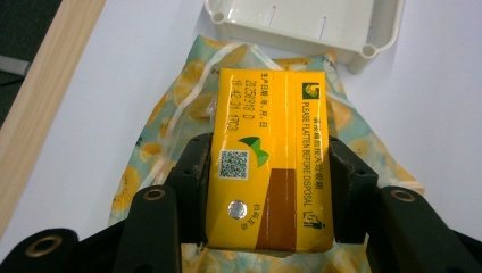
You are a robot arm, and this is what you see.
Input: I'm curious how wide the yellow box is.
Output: The yellow box: about 4.1 centimetres.
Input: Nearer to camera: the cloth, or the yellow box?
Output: The yellow box is nearer.
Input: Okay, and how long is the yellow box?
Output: 6.5 centimetres, roughly.
